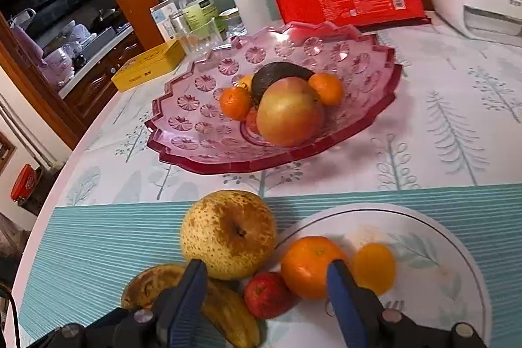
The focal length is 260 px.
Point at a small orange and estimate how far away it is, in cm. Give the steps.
Pixel: (304, 263)
Edge pixels: (296, 293), (325, 237)
Size in the image = √((325 − 296)² + (293 − 237)²) = 63 px
Physical size ≈ 4.2 cm
Distance = focal length × physical size / size in the image = 260 × 4.2 / 63 = 17.3 cm
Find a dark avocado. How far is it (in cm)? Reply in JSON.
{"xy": [273, 71], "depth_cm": 26.8}
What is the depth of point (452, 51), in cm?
30.1
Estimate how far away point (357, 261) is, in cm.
16.6
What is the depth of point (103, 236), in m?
0.285
